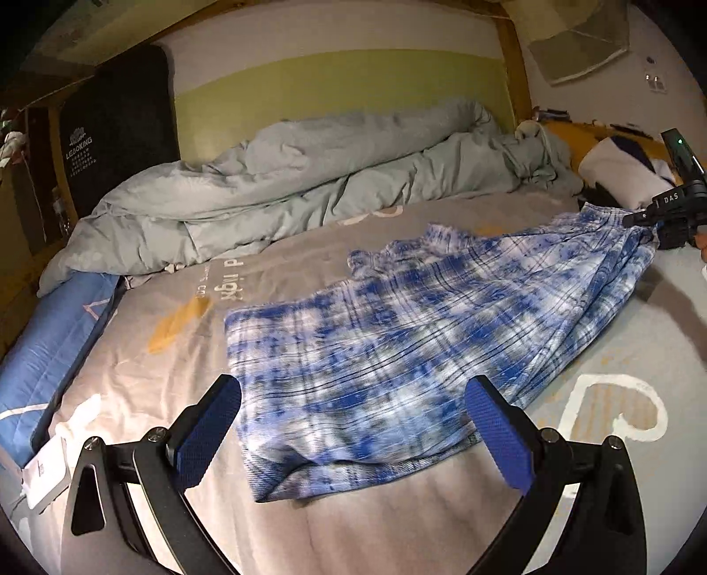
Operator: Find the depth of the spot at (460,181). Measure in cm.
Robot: ~61.3 centimetres.
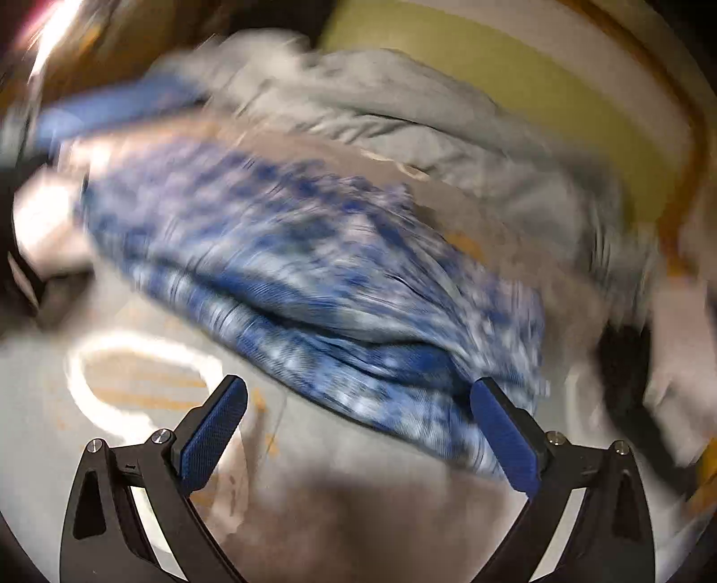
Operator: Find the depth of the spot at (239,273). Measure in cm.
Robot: ~14.5 centimetres.
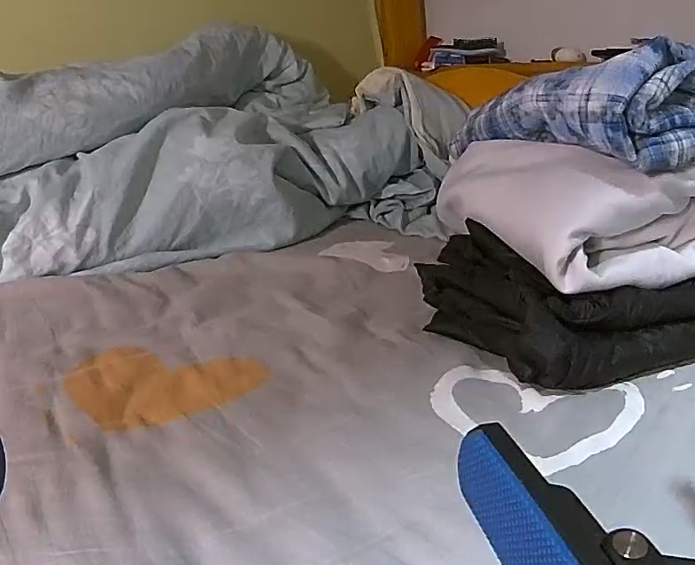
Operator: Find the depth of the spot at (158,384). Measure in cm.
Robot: ~34.7 centimetres.
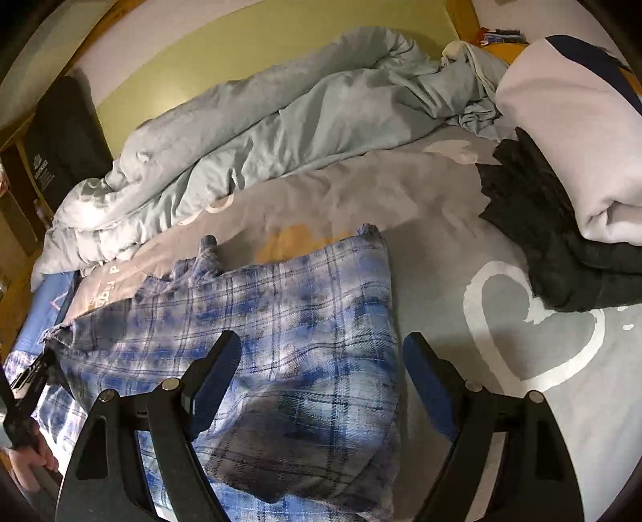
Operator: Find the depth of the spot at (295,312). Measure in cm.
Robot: ~20.2 centimetres.
